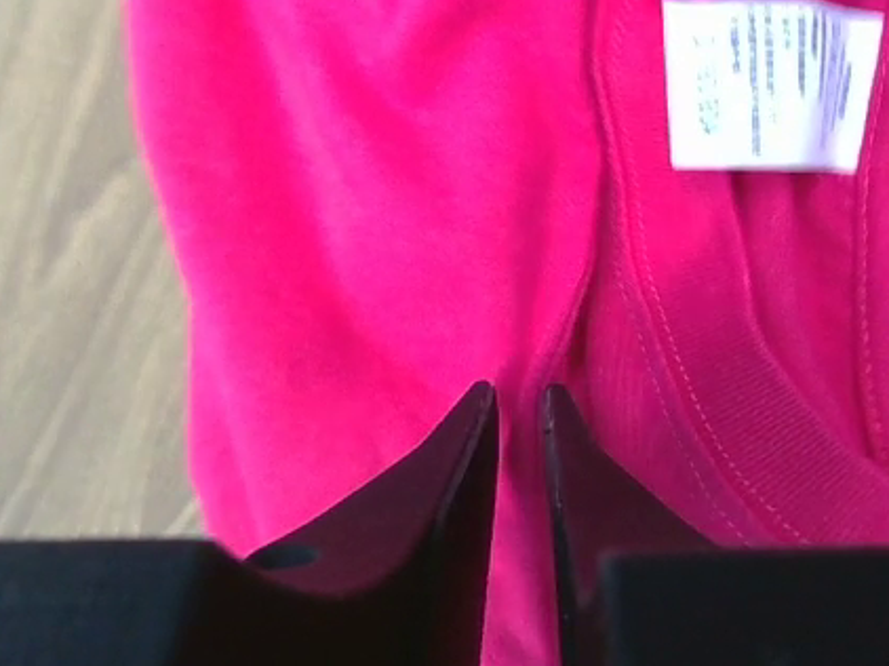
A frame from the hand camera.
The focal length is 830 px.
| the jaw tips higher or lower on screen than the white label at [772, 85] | lower |
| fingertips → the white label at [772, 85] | 69 mm |
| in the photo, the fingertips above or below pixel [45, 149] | below |
